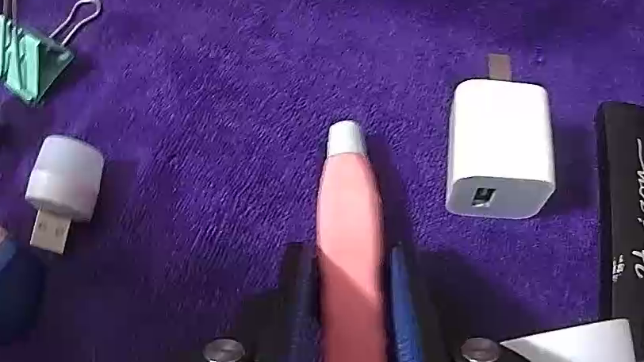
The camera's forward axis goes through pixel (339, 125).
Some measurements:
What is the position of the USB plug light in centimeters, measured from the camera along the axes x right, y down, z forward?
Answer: (-8.5, 1.4, 12.7)
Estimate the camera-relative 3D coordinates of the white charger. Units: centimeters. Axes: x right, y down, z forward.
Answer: (3.6, 0.4, 11.4)
